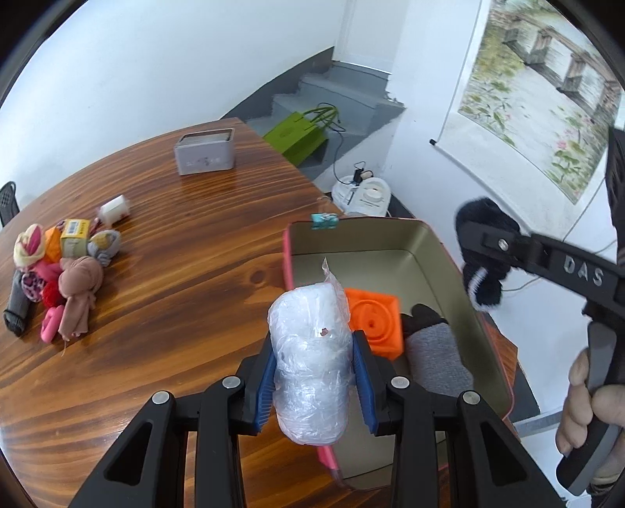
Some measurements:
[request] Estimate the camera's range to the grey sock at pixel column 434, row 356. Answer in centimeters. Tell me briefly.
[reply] That's 17.7 cm.
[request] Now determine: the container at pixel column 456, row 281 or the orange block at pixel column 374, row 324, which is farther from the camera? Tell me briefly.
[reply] It's the container.
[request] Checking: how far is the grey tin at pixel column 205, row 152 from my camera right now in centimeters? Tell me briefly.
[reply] That's 35.5 cm.
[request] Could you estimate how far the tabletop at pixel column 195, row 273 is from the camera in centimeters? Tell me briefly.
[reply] 25.4 cm.
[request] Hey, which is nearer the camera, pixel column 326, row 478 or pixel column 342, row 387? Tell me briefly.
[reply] I'd say pixel column 342, row 387.
